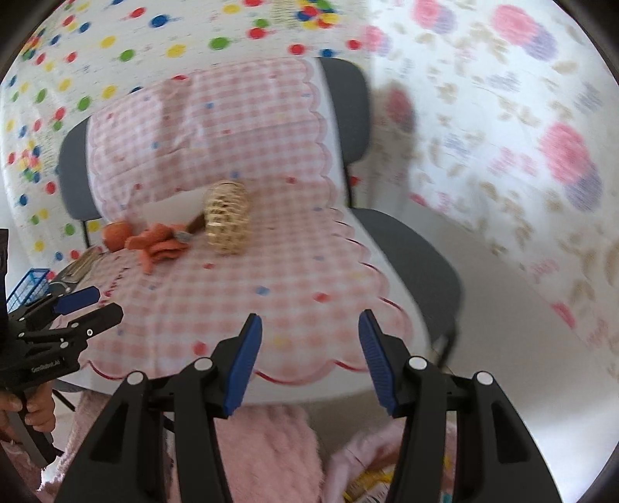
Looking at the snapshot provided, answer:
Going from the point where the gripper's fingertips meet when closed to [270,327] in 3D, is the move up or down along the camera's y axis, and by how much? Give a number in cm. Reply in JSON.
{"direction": "down", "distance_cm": 3.3}

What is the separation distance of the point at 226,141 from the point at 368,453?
1.992ft

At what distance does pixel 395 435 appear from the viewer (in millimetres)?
278

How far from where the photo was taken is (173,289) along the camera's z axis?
284 mm

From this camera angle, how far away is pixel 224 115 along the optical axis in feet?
1.265

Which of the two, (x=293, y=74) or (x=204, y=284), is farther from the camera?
(x=293, y=74)

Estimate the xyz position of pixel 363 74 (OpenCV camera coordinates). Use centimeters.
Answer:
(12.1, -41.2, 39.6)

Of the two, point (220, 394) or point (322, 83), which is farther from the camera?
point (322, 83)

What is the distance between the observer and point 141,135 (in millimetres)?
350

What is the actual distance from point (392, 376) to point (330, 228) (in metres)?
0.361

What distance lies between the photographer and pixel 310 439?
0.752 ft

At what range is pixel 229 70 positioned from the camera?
1.179ft

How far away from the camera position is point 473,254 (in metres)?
0.474

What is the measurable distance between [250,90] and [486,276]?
0.657 m

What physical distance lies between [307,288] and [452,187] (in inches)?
17.87

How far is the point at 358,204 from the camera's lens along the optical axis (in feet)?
2.831

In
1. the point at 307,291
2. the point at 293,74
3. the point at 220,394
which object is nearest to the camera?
the point at 220,394

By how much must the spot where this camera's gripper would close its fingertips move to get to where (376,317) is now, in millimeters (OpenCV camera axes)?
(72, 24, 116)

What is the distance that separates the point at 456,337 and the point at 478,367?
1.317 ft

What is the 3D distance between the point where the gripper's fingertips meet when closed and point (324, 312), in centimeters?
13.0

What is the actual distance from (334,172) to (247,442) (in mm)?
481

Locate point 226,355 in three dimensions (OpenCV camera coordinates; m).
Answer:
(-0.031, 0.036, 0.081)

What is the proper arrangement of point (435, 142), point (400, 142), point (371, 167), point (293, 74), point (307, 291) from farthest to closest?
point (371, 167) → point (400, 142) → point (435, 142) → point (293, 74) → point (307, 291)

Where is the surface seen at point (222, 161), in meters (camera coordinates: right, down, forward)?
(-0.171, -0.197, 0.424)

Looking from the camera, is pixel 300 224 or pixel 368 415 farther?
pixel 368 415

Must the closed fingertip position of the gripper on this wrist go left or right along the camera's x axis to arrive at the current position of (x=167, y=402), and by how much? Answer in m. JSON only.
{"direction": "left", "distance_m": 0.048}

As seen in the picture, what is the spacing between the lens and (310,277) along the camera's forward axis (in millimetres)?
309
